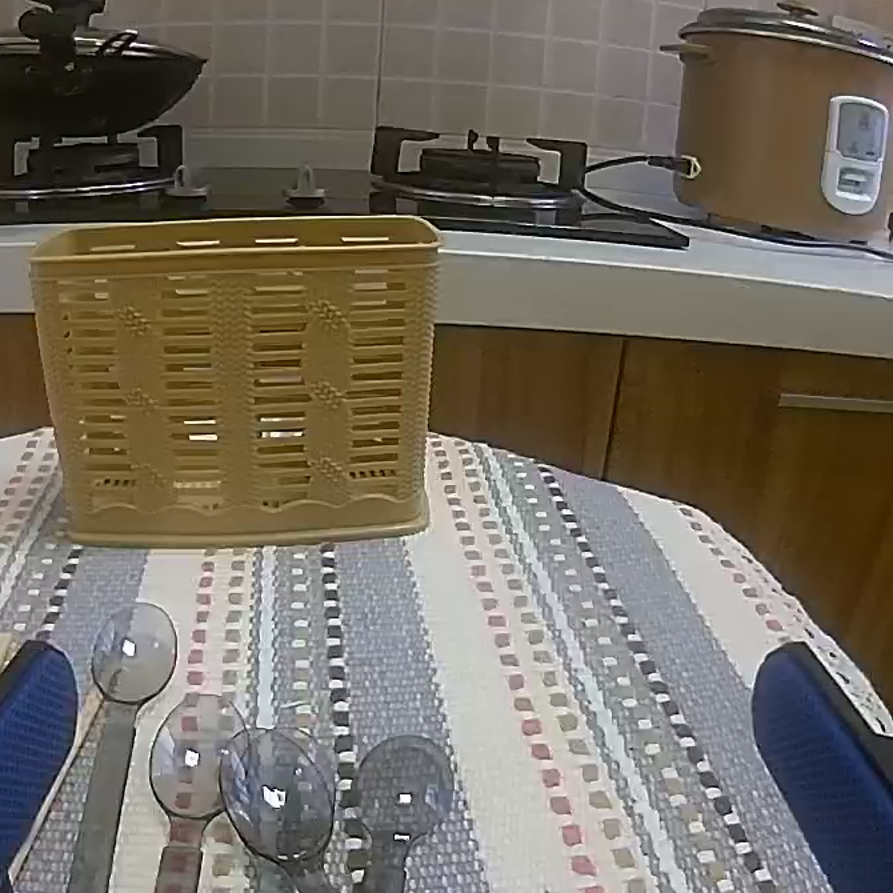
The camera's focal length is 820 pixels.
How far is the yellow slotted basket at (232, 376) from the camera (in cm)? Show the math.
Physical span ≈ 17.7 cm
Edges: (45, 387), (430, 378)
Apparent span = √((430 - 45)² + (387 - 378)²) = 385 px
Depth = focal length · physical span / apparent span = 820 · 17.7 / 385 = 37.7 cm
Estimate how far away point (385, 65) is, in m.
1.02
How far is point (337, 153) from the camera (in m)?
1.06
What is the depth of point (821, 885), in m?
0.21
